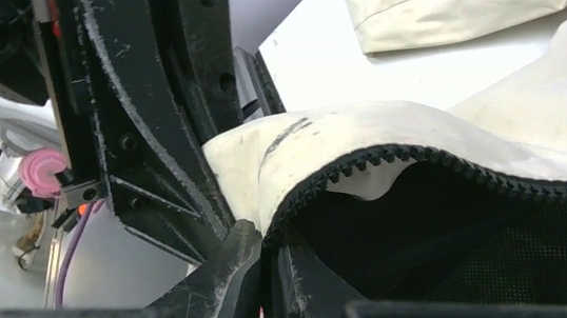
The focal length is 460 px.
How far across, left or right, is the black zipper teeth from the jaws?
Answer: 0.4 in to the right
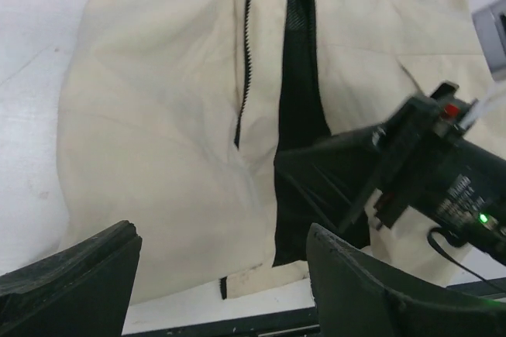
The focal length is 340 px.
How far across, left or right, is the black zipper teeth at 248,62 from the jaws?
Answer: 0.8 in to the right
